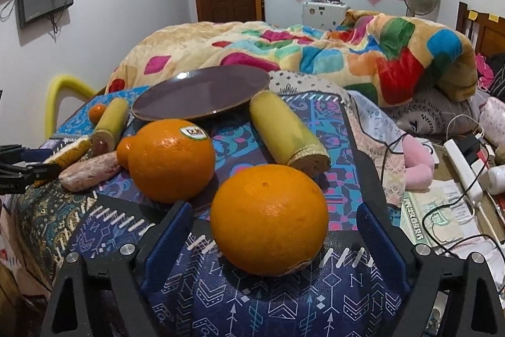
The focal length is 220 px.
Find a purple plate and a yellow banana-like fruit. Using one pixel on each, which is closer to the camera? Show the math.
Purple plate: pixel (204, 92), depth ≈ 30.1 cm
Yellow banana-like fruit: pixel (292, 145), depth ≈ 15.3 cm
Comparison: 15.3 < 30.1
Closer to the camera: yellow banana-like fruit
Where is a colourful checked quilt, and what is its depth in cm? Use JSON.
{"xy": [385, 57], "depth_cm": 53.8}
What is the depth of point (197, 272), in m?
0.11
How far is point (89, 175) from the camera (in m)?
0.15
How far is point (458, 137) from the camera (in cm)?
47.9
